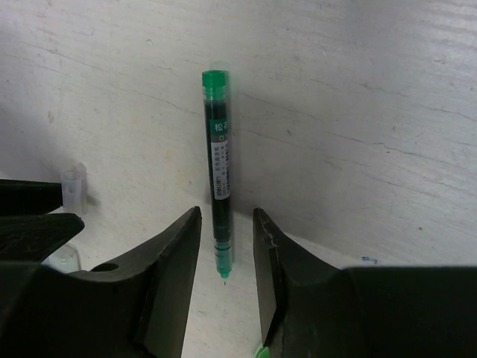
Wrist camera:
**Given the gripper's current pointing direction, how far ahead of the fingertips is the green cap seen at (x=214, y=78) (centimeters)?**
Approximately 2.4 cm.

